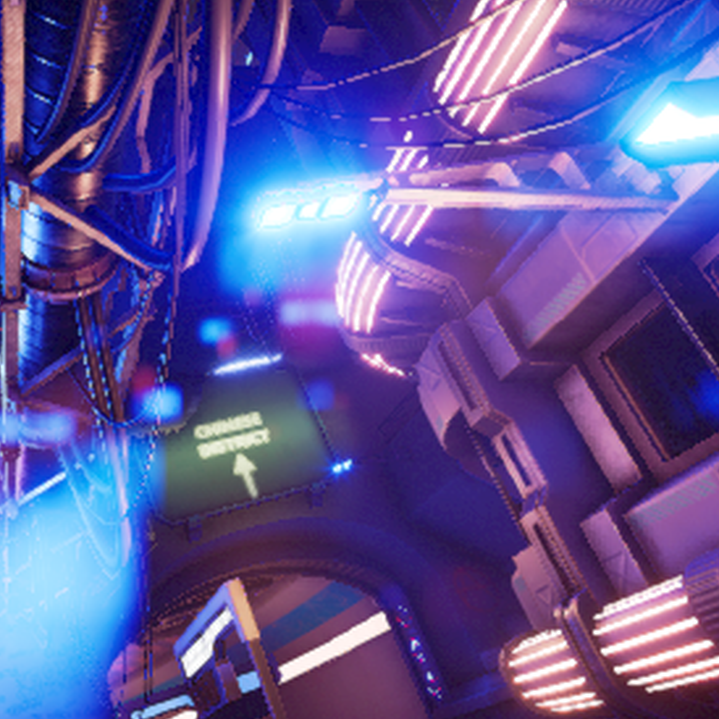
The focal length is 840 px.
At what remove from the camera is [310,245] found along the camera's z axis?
3665cm

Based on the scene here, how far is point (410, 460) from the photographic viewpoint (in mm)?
32502

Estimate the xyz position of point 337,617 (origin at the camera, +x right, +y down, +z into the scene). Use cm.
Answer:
(-131, 1239, 4086)

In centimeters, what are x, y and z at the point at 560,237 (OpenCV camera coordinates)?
(168, -107, 788)

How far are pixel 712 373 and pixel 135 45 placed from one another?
5452mm

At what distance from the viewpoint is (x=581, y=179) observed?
21.7ft

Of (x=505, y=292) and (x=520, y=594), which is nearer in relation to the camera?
(x=505, y=292)

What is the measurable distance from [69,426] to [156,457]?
16.3 metres

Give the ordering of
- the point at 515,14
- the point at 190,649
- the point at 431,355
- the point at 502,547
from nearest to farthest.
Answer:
1. the point at 515,14
2. the point at 431,355
3. the point at 190,649
4. the point at 502,547

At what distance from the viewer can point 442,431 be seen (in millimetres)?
10078

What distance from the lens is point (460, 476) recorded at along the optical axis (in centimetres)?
3038

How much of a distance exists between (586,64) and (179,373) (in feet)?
66.5

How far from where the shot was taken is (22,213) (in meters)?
9.84

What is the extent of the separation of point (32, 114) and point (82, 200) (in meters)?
1.36

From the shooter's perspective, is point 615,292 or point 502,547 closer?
point 615,292

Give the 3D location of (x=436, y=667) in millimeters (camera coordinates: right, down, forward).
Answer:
(2762, 12082, 34172)

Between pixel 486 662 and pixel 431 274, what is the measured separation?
2612 centimetres

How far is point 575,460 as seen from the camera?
8573mm

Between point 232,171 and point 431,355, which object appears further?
point 232,171

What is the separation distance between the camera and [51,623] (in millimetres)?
19291

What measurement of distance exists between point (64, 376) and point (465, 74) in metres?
8.32

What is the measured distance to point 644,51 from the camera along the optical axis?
7362 millimetres

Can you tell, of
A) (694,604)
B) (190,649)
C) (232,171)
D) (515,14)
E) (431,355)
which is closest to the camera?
(694,604)
